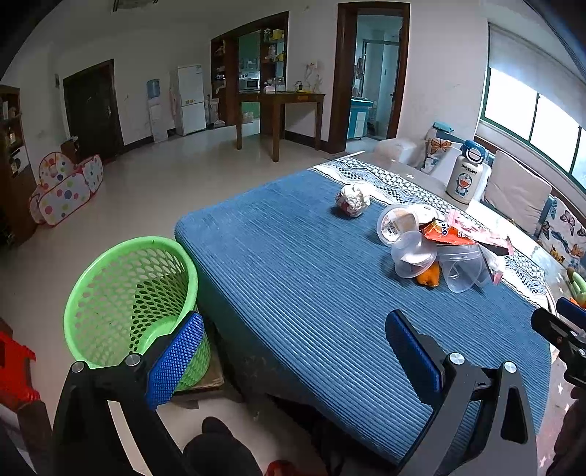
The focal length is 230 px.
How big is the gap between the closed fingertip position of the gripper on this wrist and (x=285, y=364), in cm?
11.2

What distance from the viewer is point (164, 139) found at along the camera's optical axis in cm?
346.2

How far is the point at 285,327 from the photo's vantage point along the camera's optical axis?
22.7 centimetres

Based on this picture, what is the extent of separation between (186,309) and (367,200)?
1.045 feet

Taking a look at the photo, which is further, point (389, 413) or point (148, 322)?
point (148, 322)

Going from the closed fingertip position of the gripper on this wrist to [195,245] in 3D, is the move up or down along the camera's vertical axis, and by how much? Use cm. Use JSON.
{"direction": "up", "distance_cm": 4.1}

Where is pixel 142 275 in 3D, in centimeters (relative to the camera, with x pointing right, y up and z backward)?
(-31.3, -5.5, -39.4)

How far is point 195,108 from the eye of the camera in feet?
10.891

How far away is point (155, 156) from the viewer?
8.851 ft

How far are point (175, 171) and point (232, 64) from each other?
2.839 m

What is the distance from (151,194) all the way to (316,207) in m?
2.048

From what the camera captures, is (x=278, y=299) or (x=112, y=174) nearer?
(x=278, y=299)

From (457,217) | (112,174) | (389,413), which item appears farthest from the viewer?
(112,174)

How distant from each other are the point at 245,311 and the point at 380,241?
0.227 m

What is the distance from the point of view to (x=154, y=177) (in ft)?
6.991

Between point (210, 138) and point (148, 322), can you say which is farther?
point (210, 138)

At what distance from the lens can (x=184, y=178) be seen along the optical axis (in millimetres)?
2060

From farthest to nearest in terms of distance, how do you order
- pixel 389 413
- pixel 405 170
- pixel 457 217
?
1. pixel 405 170
2. pixel 457 217
3. pixel 389 413

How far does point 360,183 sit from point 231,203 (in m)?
0.278

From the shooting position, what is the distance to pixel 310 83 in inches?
88.65

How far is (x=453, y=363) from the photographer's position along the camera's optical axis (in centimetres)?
5.7

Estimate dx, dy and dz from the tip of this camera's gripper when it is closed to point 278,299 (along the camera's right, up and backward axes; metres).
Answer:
(-0.015, -0.023, -0.122)

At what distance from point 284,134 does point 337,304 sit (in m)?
3.309

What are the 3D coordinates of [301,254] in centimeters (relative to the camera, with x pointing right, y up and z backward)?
(1.2, -0.7, -30.8)

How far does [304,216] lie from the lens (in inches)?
14.81

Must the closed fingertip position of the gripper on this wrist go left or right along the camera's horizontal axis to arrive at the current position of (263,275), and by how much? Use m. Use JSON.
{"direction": "left", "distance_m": 0.036}

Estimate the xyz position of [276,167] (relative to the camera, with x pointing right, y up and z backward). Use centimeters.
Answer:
(-16.2, 85.1, -222.9)
